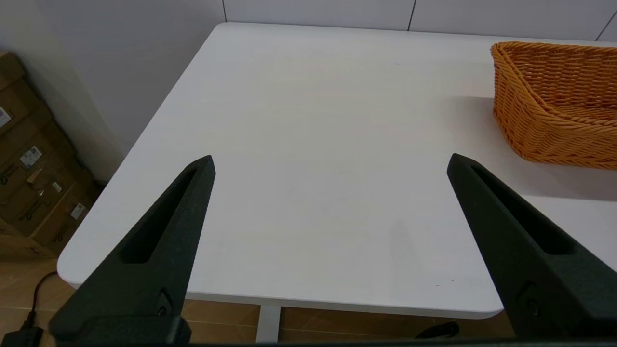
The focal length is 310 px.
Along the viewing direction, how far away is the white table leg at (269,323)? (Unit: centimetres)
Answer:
Around 85.4 centimetres.
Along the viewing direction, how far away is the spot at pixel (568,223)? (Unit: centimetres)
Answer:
Around 35.2 centimetres.
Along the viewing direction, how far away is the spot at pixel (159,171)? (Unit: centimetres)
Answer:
Around 37.4 centimetres.
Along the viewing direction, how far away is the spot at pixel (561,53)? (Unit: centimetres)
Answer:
Around 47.8 centimetres.
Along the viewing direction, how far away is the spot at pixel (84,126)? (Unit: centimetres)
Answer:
Around 100.1 centimetres.
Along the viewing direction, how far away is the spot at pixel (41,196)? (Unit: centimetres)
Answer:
Around 99.3 centimetres.
